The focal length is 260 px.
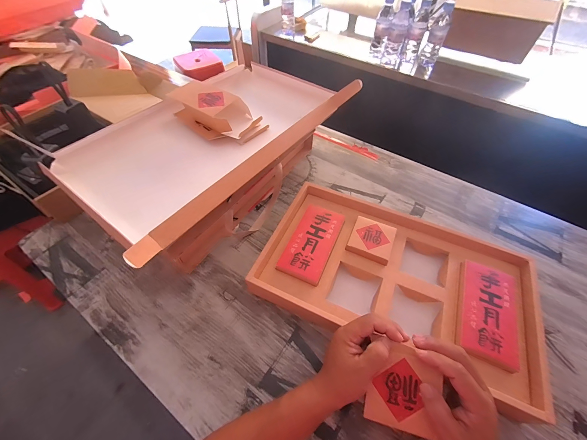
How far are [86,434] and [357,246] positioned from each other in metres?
1.247

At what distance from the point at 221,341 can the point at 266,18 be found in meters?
1.337

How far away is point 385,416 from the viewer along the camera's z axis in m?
0.313

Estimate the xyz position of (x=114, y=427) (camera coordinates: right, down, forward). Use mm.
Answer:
(-687, 795, 982)

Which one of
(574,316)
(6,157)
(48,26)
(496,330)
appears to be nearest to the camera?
(496,330)

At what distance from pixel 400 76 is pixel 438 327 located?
2.873 ft

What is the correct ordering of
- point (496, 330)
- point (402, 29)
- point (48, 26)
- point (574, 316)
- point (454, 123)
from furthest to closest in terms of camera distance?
point (48, 26) > point (454, 123) > point (402, 29) > point (574, 316) > point (496, 330)

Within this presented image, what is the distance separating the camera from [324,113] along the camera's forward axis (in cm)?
56.9

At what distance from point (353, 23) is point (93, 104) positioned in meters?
1.737

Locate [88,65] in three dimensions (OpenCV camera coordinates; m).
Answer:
(-0.820, -0.616, 1.022)

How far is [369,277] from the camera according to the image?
0.503m

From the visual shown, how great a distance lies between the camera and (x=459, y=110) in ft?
3.104

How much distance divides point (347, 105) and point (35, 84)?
1.270 metres

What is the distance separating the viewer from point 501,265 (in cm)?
50.4

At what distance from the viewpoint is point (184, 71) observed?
1.749 meters

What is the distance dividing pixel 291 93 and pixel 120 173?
43.5 centimetres

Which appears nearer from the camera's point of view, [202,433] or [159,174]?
[202,433]

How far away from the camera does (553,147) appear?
0.817m

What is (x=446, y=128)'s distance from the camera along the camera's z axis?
1.051 meters

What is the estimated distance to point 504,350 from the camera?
0.402 meters

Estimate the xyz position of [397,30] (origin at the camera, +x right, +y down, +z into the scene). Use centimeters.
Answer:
(36.0, -65.7, 88.8)

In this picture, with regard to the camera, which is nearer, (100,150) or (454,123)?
(100,150)

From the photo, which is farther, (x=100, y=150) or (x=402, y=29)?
(x=402, y=29)
